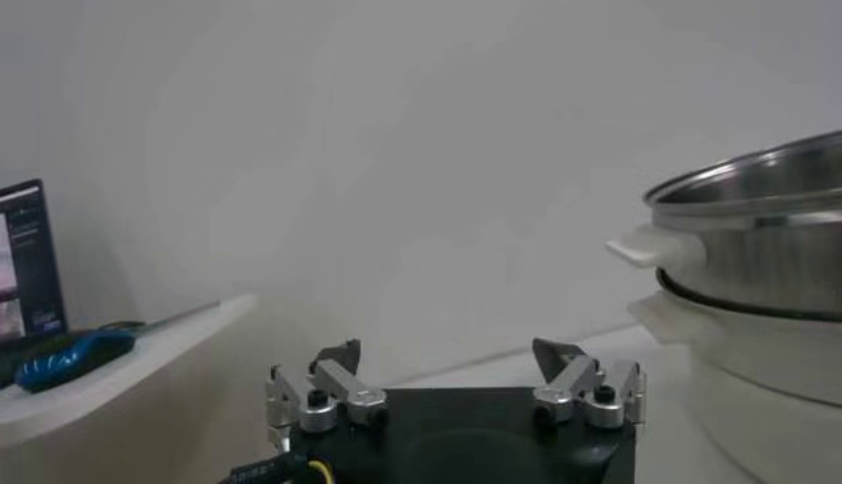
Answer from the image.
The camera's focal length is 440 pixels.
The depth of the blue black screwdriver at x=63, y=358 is 386 mm.
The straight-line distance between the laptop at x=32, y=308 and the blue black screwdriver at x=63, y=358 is 410 mm.
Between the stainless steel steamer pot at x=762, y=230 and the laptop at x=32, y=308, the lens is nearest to the stainless steel steamer pot.
